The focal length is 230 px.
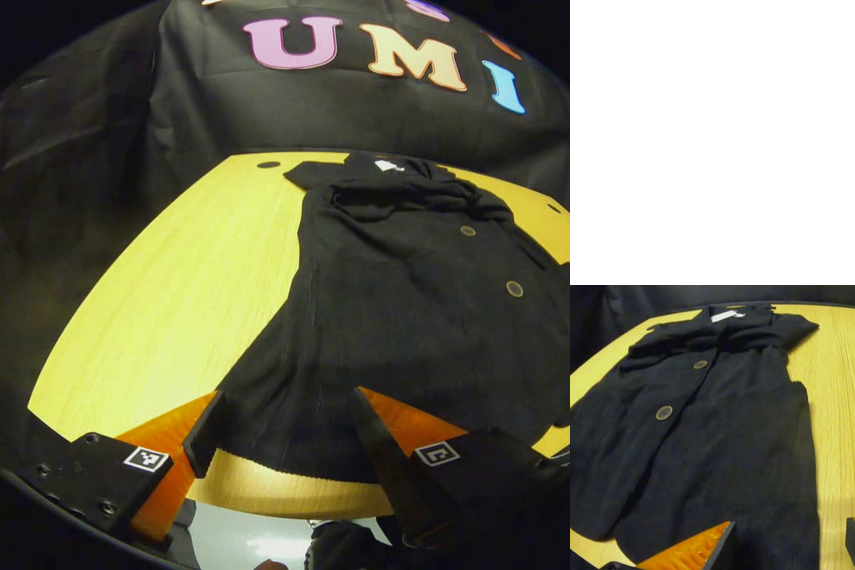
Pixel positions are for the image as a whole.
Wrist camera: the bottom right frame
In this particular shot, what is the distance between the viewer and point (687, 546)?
4.44 inches

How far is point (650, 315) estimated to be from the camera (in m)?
0.960

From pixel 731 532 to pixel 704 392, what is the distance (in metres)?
0.199

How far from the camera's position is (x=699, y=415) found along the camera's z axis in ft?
0.823

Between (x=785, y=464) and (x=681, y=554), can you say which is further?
(x=785, y=464)

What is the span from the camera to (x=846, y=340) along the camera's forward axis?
342 millimetres

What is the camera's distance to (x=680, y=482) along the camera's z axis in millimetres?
194

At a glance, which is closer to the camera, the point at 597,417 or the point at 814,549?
the point at 814,549

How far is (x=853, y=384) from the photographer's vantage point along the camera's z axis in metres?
0.243

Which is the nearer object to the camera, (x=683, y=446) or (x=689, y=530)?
(x=689, y=530)

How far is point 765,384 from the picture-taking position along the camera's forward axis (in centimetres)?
27.2

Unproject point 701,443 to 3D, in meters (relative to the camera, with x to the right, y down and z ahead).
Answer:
(-0.011, 0.016, 0.221)

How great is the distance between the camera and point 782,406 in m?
0.230

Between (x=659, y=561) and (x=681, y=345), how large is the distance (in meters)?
0.369

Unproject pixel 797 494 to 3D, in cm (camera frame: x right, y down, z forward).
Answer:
(6.3, 5.8, 15.9)

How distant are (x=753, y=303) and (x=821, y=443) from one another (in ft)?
2.713

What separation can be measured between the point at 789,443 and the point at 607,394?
28.0cm
